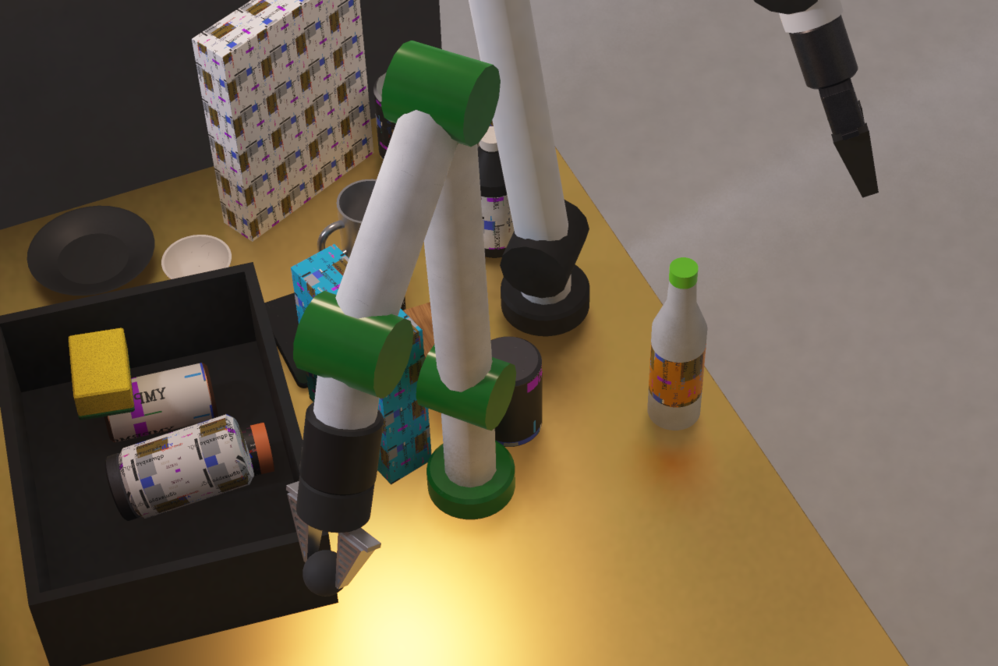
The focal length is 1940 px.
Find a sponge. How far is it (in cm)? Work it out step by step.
Location: (100, 373)
Opposite edges: (72, 377), (129, 370)
Span in pixels = √((129 − 72)² + (377 − 370)²) = 57 px
Real span ≈ 6.2 cm
Distance from the camera = focal length × real span / span in pixels = 1940 × 6.2 / 57 = 211.0 cm
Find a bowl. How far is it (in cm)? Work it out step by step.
Location: (195, 256)
Opposite edges: (161, 261), (228, 247)
Span in pixels = √((228 − 161)² + (261 − 247)²) = 68 px
Real span ≈ 8.2 cm
Distance from the camera = focal length × real span / span in pixels = 1940 × 8.2 / 68 = 233.9 cm
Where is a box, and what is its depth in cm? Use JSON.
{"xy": [283, 104], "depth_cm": 230.6}
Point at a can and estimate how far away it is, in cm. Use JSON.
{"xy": [165, 403], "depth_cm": 214.3}
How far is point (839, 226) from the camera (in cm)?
356.5
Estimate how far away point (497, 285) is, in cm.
233.7
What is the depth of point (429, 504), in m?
2.12
